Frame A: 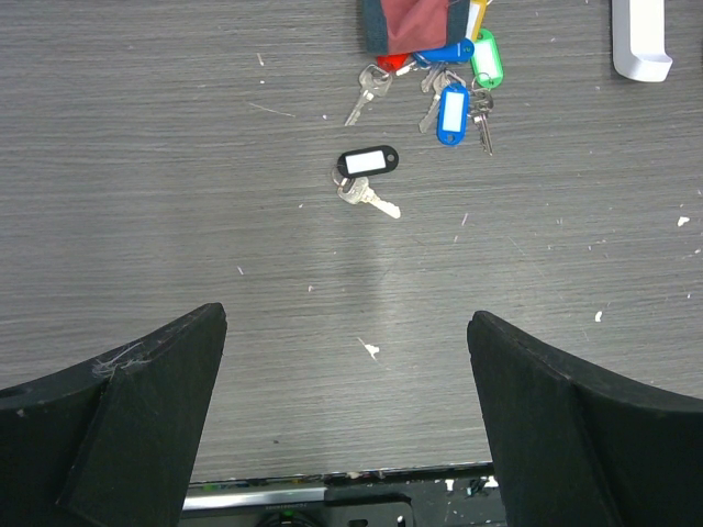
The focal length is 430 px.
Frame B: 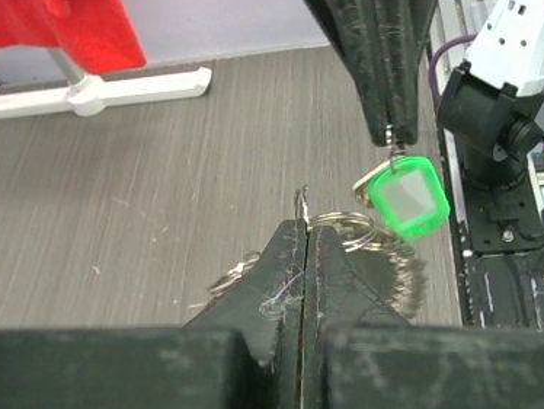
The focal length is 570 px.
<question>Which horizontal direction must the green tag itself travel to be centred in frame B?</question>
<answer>Left.</answer>
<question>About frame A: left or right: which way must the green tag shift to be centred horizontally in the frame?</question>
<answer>Left.</answer>
